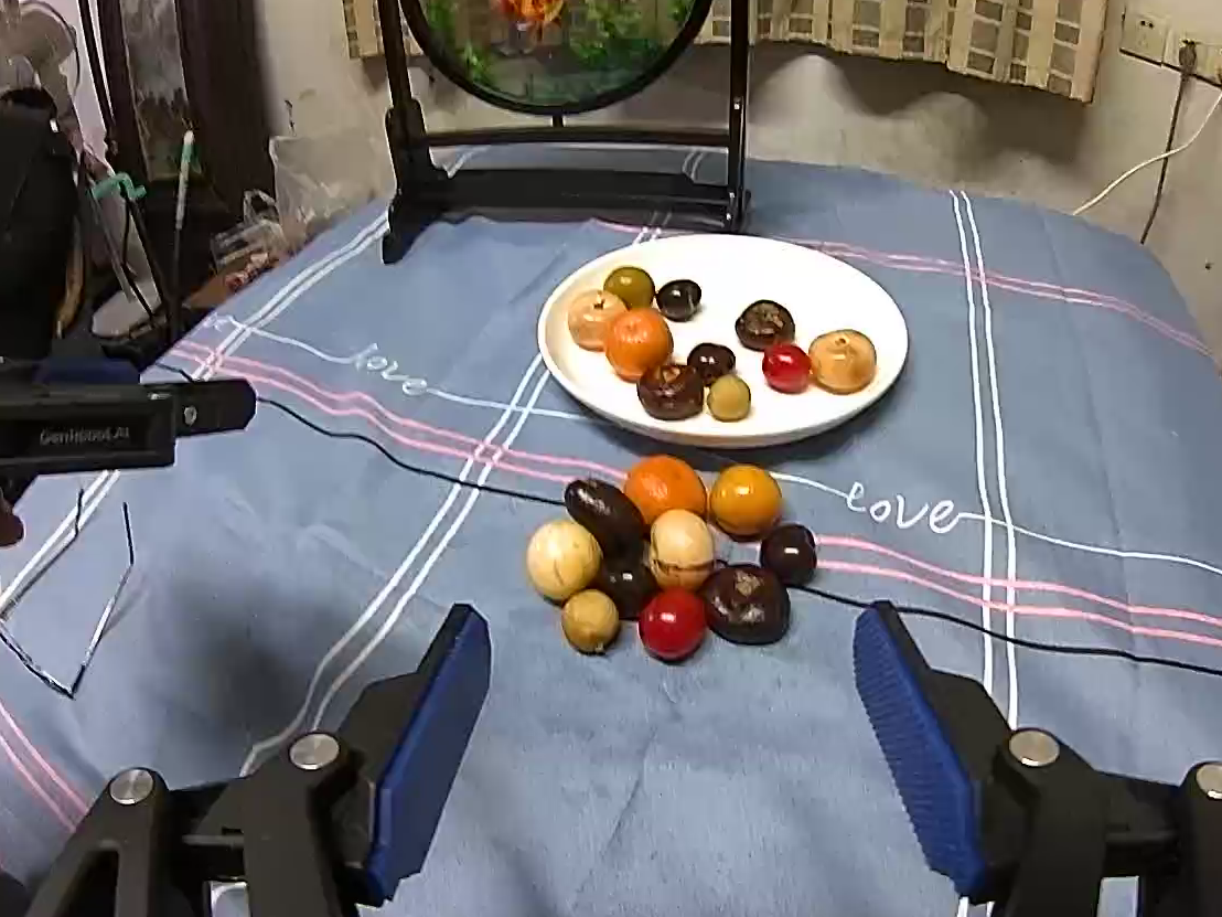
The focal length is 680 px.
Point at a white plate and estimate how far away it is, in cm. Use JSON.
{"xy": [737, 270], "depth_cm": 54.6}
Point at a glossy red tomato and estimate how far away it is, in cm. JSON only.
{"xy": [675, 619], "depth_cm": 30.0}
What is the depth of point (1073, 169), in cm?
100.1
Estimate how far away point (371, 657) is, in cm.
30.5
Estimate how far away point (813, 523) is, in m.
0.367
